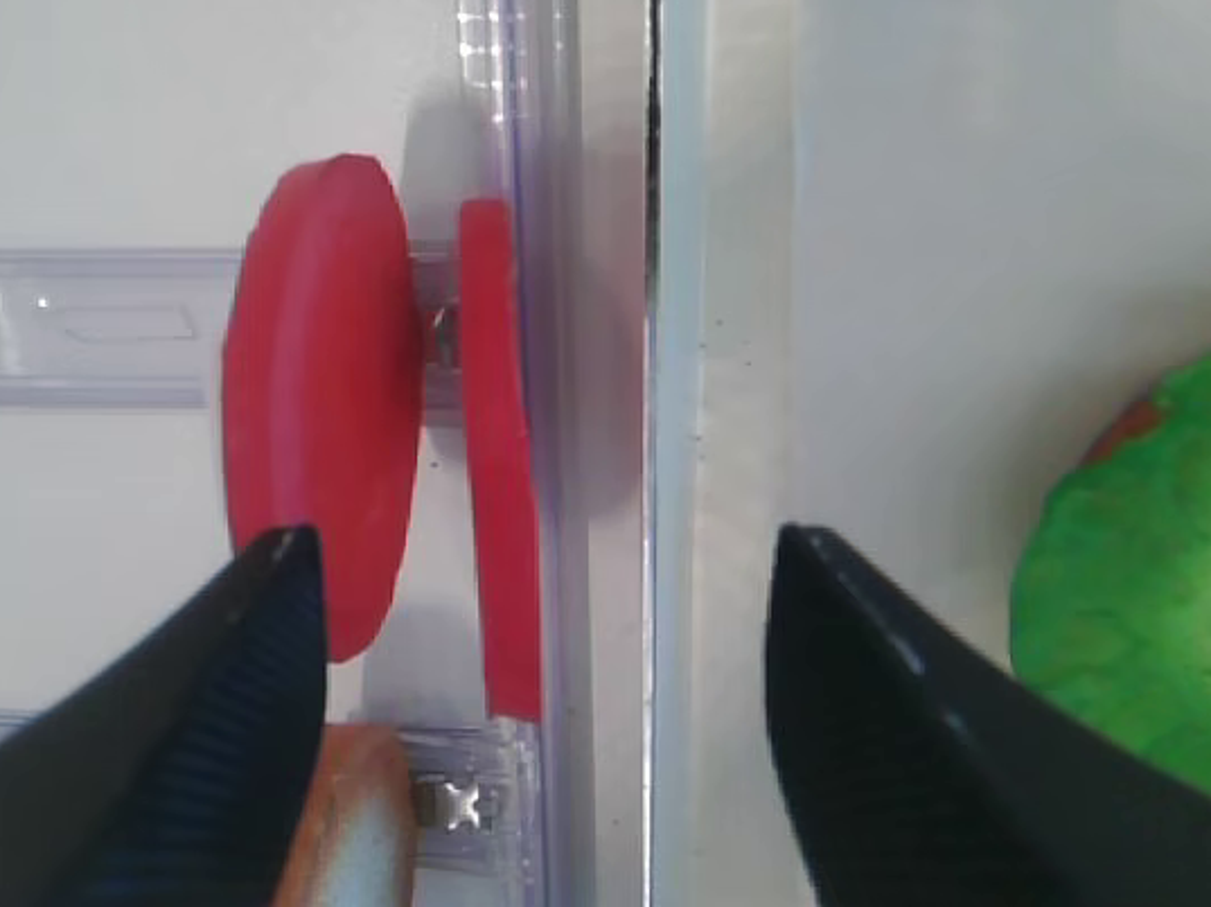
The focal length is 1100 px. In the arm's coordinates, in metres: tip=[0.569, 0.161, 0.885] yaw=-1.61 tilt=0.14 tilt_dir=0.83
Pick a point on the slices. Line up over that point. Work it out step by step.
Slices: pixel (321, 400)
Spot straight below the gripper: (592, 313)
Offset right in the image ~ -0.034 m
Offset up in the image ~ 0.007 m (measured parallel to the ground, though from here the point appears below the landing spot)
Image right, in the arm's axes = (cos(yaw), sin(yaw)) = (cos(-1.61), sin(-1.61)) = (-0.039, -0.999)
Image up, in the arm's axes = (-sin(yaw), cos(yaw)) = (0.999, -0.039)
Move = offset right * image right + offset up * image up = -0.034 * (-0.039, -0.999) + 0.007 * (0.999, -0.039) = (0.008, 0.034) m
New position = tip + move = (0.569, 0.161) + (0.008, 0.034) = (0.577, 0.195) m
Distance to move = sqrt(0.008**2 + 0.034**2) = 0.035 m
Lined up before the move (within 0.02 m)? 0.035 >= 0.02, so no
